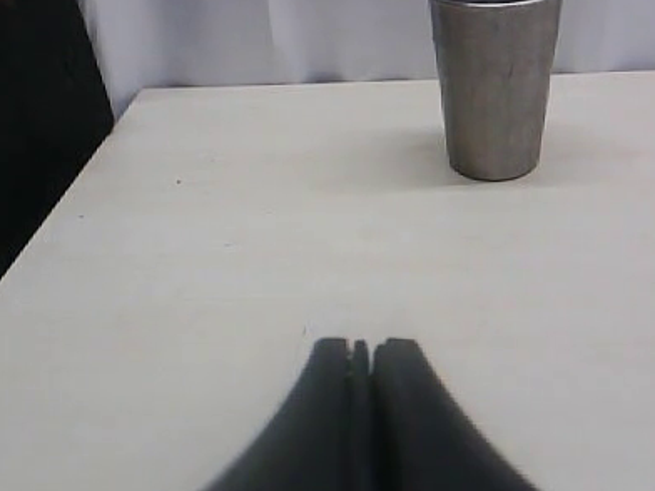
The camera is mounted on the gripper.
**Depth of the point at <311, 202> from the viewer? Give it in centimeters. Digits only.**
52.6

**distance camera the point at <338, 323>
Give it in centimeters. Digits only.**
42.3

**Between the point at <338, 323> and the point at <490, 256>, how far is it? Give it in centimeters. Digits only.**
9.9

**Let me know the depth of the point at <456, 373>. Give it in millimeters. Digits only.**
385

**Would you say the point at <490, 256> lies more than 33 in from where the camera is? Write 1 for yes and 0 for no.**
0

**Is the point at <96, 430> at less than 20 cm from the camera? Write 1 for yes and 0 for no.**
0

